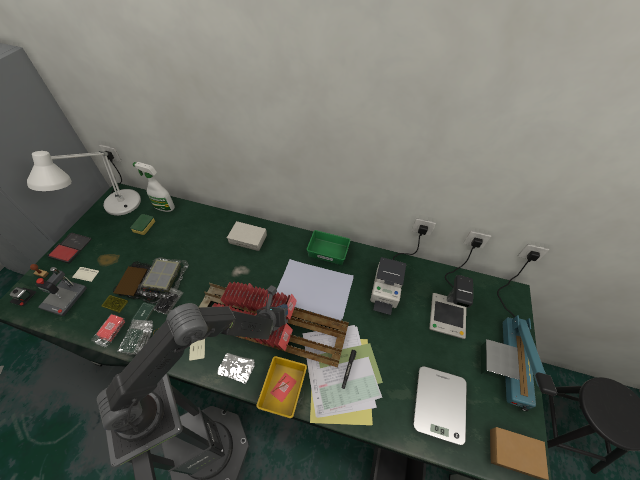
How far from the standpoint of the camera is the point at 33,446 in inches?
66.45

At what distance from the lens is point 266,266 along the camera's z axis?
1.494 meters

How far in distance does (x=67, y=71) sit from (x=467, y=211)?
1.692 metres

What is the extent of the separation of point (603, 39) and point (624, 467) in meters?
2.090

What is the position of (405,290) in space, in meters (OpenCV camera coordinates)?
(0.369, 0.218, 1.445)

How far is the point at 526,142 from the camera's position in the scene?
104.5cm

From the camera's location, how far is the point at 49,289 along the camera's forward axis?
4.108ft

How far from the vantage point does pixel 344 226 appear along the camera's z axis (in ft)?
5.237

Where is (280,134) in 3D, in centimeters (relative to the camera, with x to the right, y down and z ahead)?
(-15.2, -40.5, 128.8)

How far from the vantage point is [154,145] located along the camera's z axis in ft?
5.042

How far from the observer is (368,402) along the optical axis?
1.167m

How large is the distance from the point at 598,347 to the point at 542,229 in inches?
38.95

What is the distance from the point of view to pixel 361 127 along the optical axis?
116.7 centimetres

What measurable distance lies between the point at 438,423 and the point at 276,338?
617 millimetres

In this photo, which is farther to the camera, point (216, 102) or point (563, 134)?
point (216, 102)

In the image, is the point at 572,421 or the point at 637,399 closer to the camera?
the point at 637,399

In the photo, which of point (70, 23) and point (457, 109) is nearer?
point (457, 109)

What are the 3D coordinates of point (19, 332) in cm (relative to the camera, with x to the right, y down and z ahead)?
(-182.6, 56.2, 203.8)

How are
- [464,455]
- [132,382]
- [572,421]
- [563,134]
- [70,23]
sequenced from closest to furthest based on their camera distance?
[132,382], [563,134], [464,455], [70,23], [572,421]

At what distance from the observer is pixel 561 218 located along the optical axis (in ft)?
4.008

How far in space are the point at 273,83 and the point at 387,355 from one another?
3.479 ft

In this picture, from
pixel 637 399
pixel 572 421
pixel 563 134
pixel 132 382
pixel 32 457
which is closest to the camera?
pixel 132 382

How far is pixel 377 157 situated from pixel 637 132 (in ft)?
2.429
